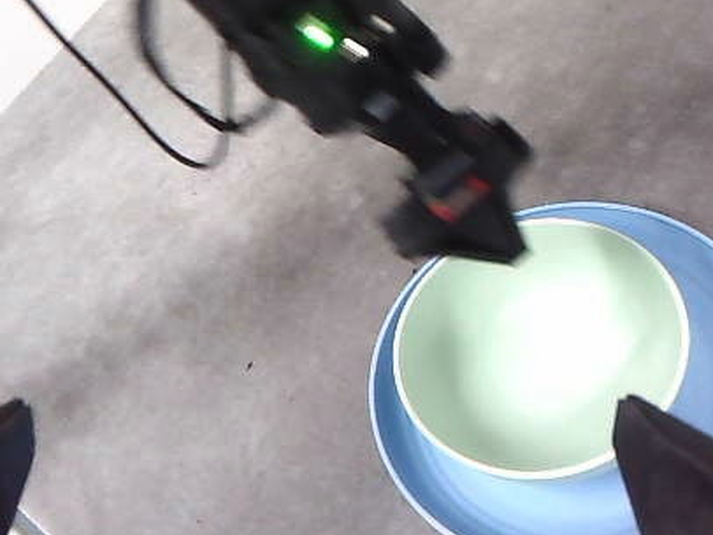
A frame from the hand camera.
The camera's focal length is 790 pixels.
Between the point at (116, 506) and the point at (638, 332), the one lying at greater depth is the point at (116, 506).
Looking through the camera, the point at (597, 462) is about 14.0 inches away.
Checking the point at (53, 220) against the point at (243, 348), the farther from the camera turns out to be the point at (53, 220).
